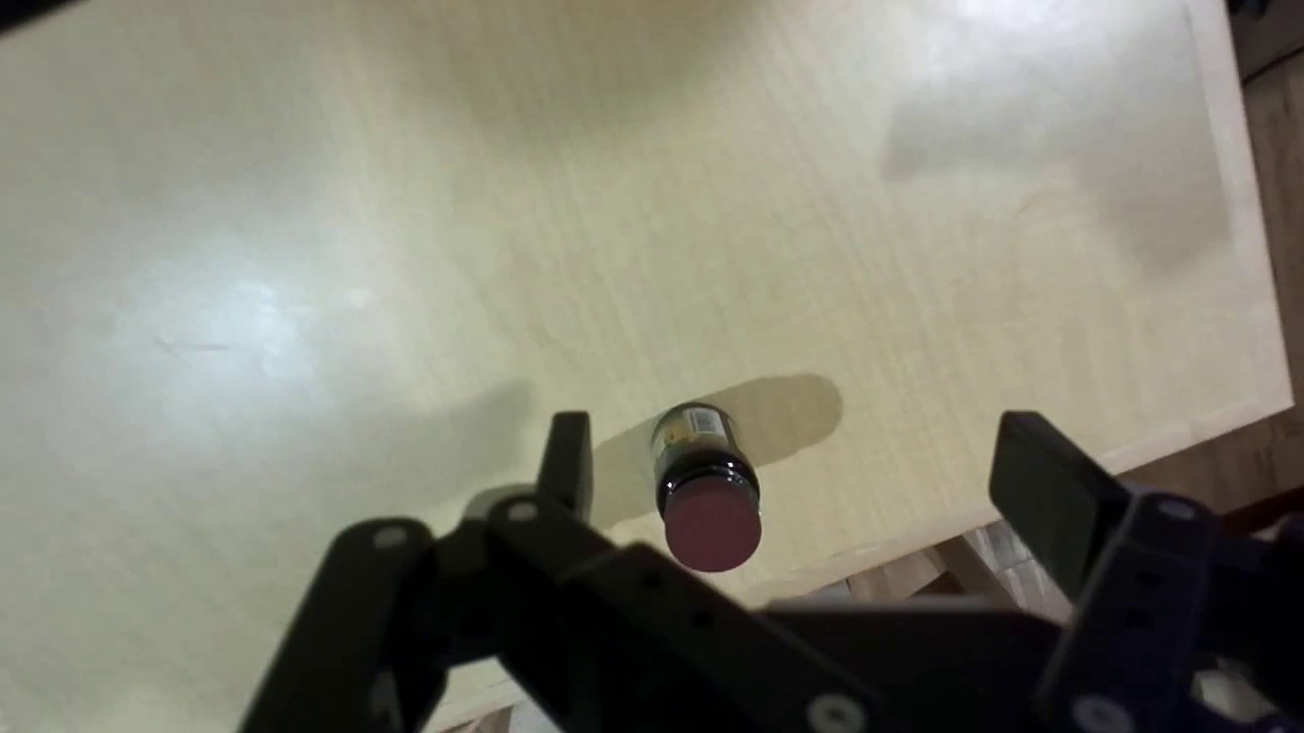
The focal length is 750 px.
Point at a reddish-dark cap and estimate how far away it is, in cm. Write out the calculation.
Location: (713, 512)
Edges: (664, 524), (760, 524)
Apparent span = 760 - 664 = 96 px
Real span ≈ 4.0 cm
Distance = focal length × real span / apparent span = 750 × 4.0 / 96 = 31.2 cm
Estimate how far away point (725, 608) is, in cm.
8.8
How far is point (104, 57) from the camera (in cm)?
33.7
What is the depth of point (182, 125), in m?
0.346
